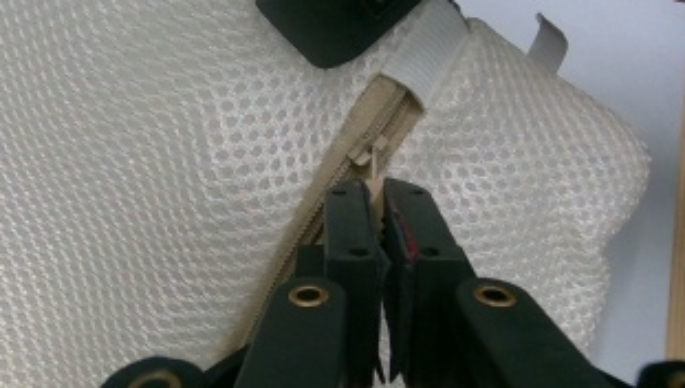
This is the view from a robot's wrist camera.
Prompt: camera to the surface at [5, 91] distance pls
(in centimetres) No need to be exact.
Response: 13cm, roughly.

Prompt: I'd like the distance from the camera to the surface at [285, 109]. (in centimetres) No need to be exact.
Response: Depth: 13cm.

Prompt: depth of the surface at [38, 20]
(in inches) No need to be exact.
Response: Approximately 5in.

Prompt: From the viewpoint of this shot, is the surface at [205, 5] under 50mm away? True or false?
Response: False.

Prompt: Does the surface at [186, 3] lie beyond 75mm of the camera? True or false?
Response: True.

